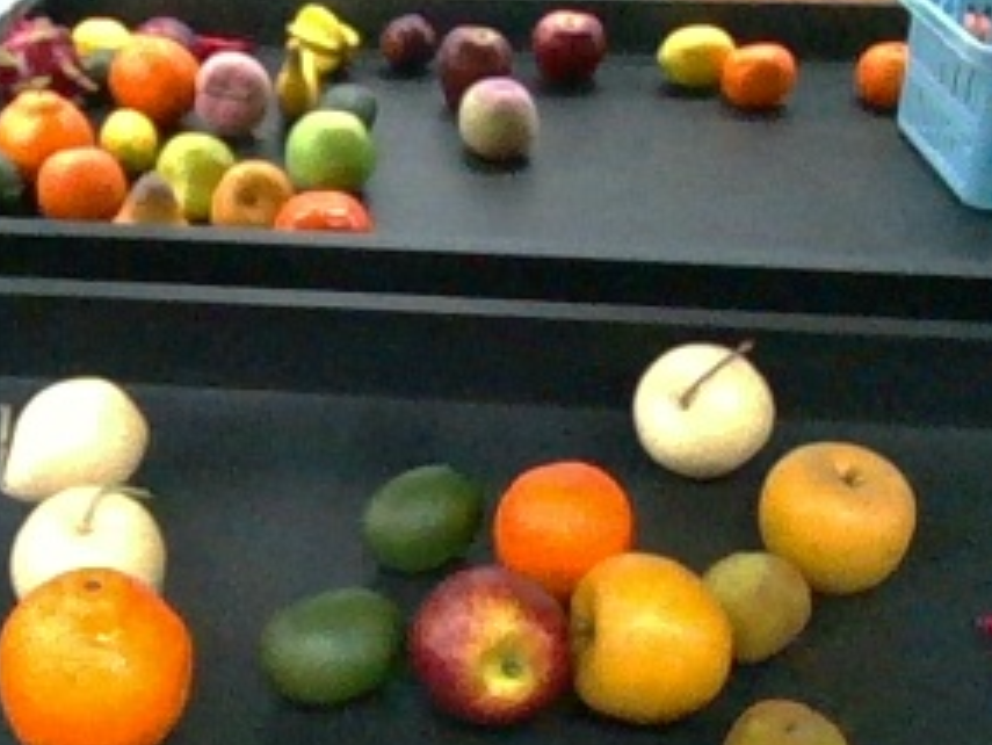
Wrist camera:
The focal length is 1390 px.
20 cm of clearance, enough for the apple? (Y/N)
Y.

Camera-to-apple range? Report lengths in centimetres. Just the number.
70.2

